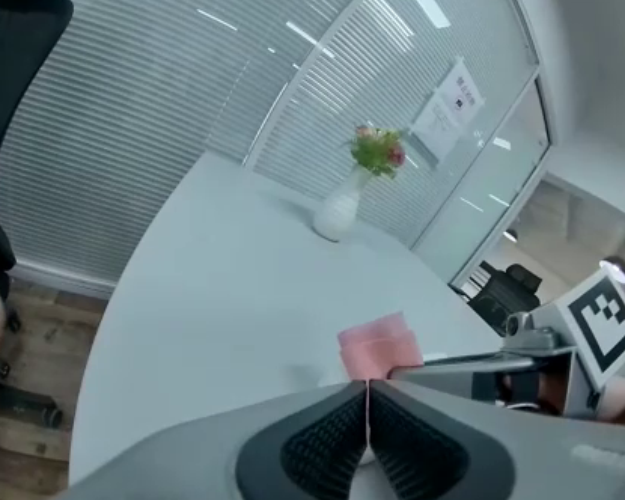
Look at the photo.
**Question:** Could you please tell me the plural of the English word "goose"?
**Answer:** Geese.

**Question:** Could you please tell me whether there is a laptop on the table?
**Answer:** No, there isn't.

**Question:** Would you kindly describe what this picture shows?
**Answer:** A gripper with dark ridged fingers is near a pink item by a pale table with a white vase of flowers, in an office-like room with glass partitions and blinds.

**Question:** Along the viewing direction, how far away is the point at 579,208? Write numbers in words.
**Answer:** two hundred thirty-three centimetres

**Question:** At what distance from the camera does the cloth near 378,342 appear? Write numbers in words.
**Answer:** sixteen centimetres

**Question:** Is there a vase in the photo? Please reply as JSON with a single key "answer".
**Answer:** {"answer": "yes"}

